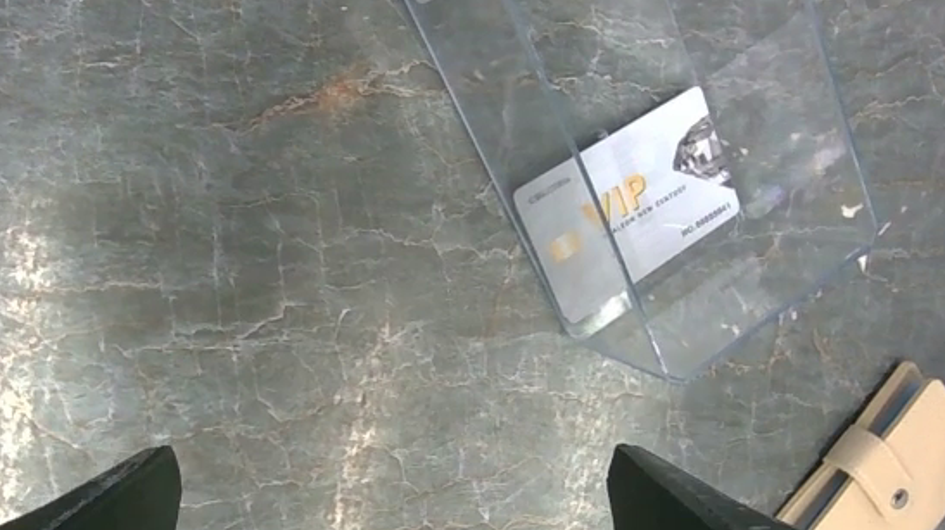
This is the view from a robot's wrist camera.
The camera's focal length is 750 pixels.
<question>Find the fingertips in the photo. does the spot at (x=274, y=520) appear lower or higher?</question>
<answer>In the photo, the spot at (x=274, y=520) appears lower than the fingertips.</answer>
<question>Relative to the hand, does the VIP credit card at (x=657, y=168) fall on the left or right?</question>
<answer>Relative to my fingers, the VIP credit card at (x=657, y=168) is on my right.</answer>
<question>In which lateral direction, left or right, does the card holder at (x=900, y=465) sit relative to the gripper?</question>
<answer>To bring the tool in line with the card holder, nudge it right.</answer>
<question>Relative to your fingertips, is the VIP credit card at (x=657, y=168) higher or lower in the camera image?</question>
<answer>In the camera image, the VIP credit card at (x=657, y=168) appears higher than the fingertips.</answer>
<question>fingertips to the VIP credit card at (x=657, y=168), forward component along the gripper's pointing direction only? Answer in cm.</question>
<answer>In the gripper's forward direction, the gap from the tips to the VIP credit card at (x=657, y=168) measures 16.1 cm.</answer>
